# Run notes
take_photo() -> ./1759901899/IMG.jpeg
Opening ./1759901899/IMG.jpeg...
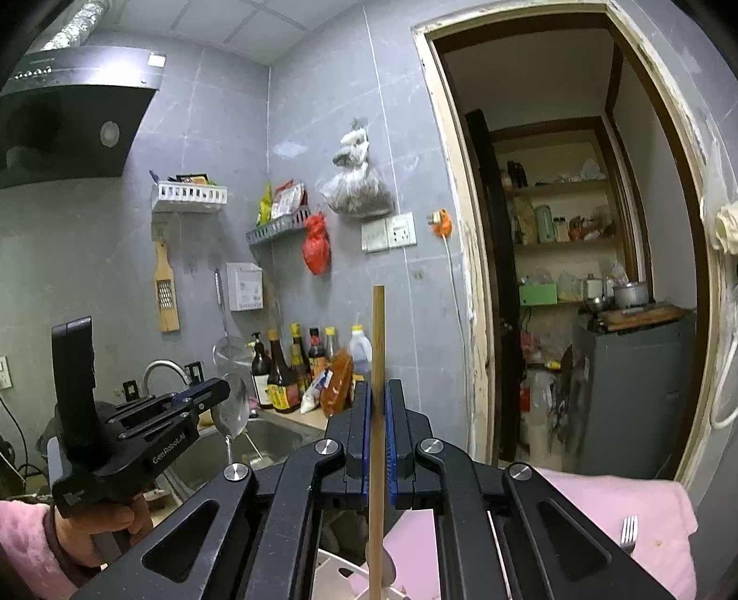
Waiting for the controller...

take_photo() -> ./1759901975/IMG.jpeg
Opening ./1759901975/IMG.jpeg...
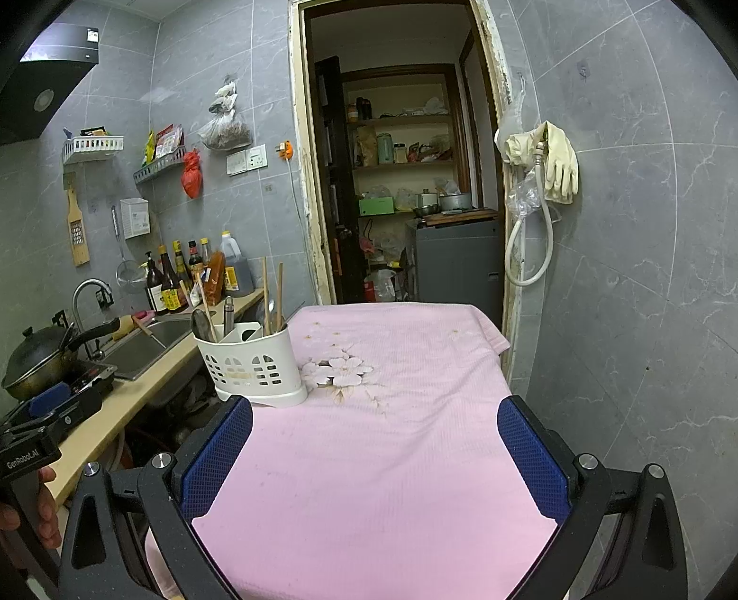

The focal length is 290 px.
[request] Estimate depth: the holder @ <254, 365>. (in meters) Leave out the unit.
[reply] 0.419
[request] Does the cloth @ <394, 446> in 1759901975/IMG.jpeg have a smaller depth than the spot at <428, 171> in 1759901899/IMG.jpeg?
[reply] yes
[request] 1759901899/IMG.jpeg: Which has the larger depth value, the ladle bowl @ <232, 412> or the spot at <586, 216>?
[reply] spot at <586, 216>
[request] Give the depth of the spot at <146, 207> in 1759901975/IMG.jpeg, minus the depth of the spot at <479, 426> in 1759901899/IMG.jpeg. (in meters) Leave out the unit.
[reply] 0.194
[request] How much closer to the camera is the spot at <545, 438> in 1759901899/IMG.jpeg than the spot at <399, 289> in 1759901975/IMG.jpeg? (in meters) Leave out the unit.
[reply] 0.714
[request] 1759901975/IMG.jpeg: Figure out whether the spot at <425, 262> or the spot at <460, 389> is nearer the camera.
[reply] spot at <460, 389>
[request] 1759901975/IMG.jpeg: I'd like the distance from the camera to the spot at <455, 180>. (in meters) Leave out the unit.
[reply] 2.051
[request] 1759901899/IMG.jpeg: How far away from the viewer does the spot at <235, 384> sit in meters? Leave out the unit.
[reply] 0.229
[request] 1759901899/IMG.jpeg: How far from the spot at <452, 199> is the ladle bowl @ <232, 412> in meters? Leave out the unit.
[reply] 0.684
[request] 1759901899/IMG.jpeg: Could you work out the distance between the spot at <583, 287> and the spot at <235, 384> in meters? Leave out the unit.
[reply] 1.929
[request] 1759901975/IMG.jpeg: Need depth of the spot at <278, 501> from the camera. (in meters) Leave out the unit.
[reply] 0.271
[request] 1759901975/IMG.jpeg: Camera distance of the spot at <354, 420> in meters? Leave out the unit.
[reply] 0.403
